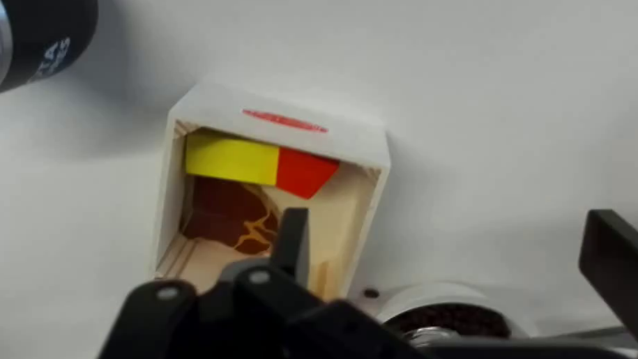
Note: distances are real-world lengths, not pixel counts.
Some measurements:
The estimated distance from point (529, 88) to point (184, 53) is 22.9 cm.
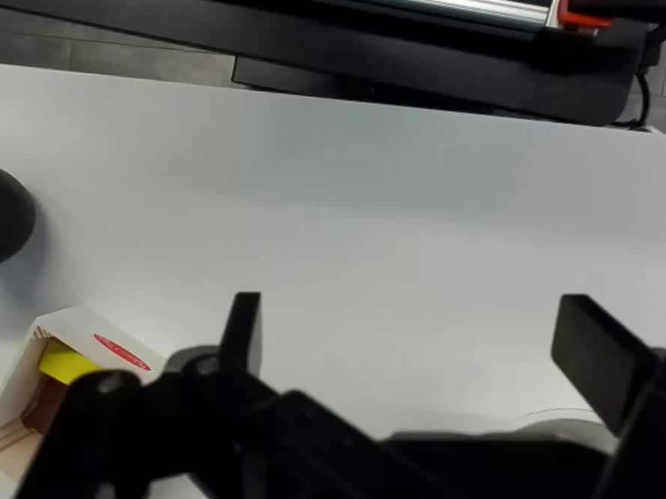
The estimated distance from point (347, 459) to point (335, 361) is 36.6 cm.
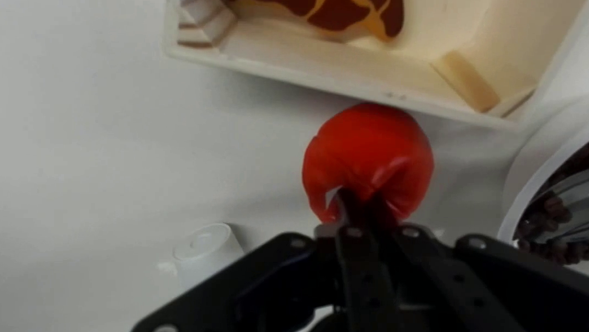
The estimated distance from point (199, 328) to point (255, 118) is 13.9 cm.
